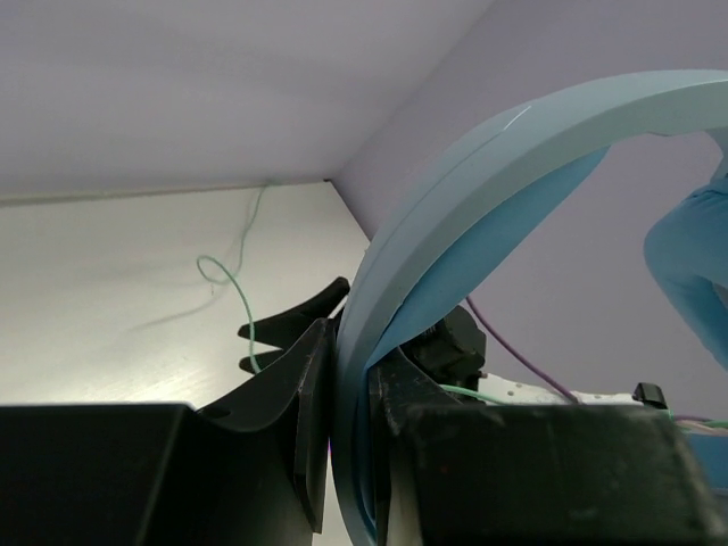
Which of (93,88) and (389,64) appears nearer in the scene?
(93,88)

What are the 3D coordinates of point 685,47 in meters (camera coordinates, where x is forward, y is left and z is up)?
(0.660, -0.476, 0.348)

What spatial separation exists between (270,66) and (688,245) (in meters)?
0.637

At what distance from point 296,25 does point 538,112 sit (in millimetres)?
607

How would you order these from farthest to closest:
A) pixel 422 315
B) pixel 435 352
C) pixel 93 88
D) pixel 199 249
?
pixel 199 249
pixel 93 88
pixel 435 352
pixel 422 315

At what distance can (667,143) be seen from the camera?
2.295 feet

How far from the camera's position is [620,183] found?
750mm

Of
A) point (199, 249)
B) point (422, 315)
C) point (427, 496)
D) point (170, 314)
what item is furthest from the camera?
point (199, 249)

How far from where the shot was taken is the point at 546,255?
844 millimetres

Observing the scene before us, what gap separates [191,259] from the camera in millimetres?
708

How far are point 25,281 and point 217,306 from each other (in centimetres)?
24.4

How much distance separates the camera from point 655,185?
720mm

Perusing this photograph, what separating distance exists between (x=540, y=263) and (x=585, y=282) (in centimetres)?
8.6

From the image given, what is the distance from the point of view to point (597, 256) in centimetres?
79.2

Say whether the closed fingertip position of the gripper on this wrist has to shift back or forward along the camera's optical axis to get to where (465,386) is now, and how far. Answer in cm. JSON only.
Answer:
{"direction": "forward", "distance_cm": 36.3}

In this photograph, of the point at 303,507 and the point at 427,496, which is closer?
the point at 427,496

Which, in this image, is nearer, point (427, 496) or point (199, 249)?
point (427, 496)

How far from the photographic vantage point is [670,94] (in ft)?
0.288

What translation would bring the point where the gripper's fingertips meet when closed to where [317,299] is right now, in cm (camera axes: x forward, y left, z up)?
(32.4, 4.6, -0.5)

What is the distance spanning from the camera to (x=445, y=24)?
2.569 ft

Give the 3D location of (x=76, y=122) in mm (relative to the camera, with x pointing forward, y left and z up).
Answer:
(545, 359, 194)

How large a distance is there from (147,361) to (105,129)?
30.9 centimetres

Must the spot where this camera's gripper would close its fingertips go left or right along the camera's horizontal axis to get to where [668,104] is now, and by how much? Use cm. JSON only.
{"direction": "right", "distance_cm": 6.6}

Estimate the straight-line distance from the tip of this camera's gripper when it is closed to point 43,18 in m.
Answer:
0.486

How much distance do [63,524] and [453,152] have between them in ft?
0.316

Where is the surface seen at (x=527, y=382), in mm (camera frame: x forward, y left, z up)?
(922, -333, -215)

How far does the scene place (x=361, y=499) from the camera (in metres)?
0.122
